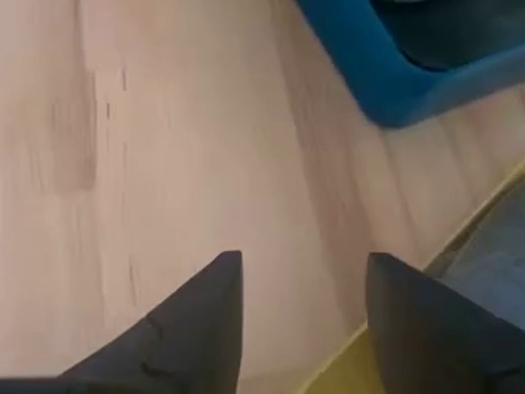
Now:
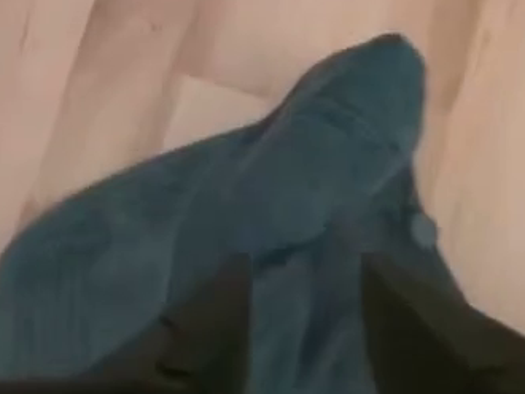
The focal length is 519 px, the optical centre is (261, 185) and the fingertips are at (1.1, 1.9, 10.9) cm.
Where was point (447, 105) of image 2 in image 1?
[88, 185]
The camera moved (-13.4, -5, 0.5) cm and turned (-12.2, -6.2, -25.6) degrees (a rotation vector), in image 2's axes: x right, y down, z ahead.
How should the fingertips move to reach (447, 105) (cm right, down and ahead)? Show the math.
Same point in image 1: (88, 185)
Lens distortion: small
With the camera's turn undone = (88, 185) rotated by (12.2, 6.2, 25.6) degrees = (183, 14)
Parallax in x = 183 - 447 = -264 px
Pixels from centre = 183 - 261 = -78 px
Depth = (focal length * move right - pixels from centre * move ahead) / parallax = (519 * (-13.4) - (-78) * 0.5) / (-264) = (-6954.6 - (-39)) / (-264) = -6915.6 / (-264) = 26.2 cm
Right of the camera = (x - centre x) * depth / focal length = (447 - 261) * 26.2 / 519 = 9.4 cm
Down from the camera = (y - centre y) * depth / focal length = (105 - 185) * 26.2 / 519 = -4.0 cm
Offset = (right, down, depth) - fingertips = (9.4, -4.0, 26.2) - (1.1, 1.9, 10.9) = (8.3, -5.9, 15.3) cm
Is that point where the fingertips would close? no
